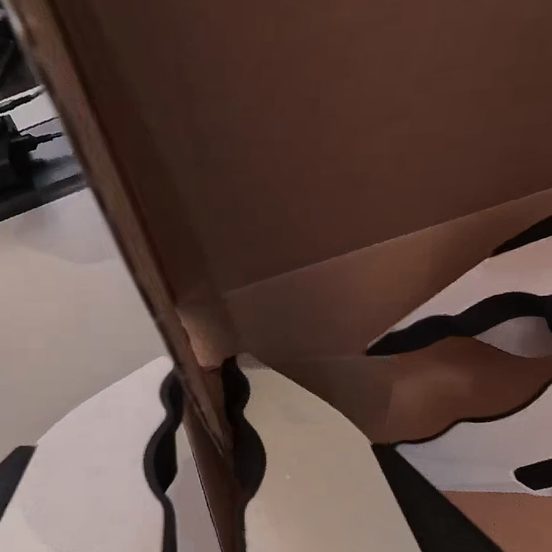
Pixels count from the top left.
What depth would a depth sensor at the camera report for the raised lid at x=358, y=27? -> 7.0 inches
What is the distance between the camera and pixel x=177, y=155? -> 7.2 inches
depth from camera for pixel x=197, y=423 -> 7.7 inches
Find the depth of pixel x=310, y=519. -> 2.9 inches
Which one's further back, pixel x=378, y=470 or pixel x=291, y=44? -> pixel x=291, y=44
Is pixel x=19, y=72 in front of pixel x=71, y=356, as seen from the camera? Reply YES or NO. -> NO
Kindly provide the distance between pixel x=378, y=470 and the raised lid at x=358, y=27. -> 5.4 inches
